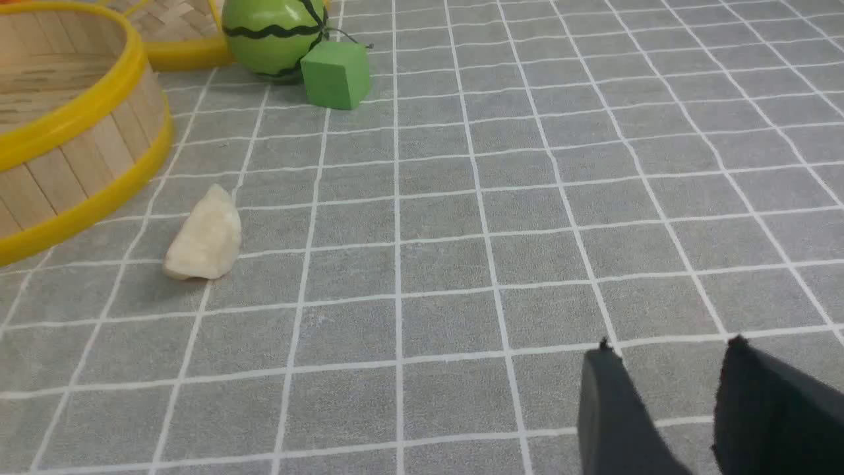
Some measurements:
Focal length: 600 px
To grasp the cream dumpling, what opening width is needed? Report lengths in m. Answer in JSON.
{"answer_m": 0.032}
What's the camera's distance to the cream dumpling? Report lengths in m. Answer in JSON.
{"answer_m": 0.307}
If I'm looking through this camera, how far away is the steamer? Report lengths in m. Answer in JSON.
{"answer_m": 0.329}
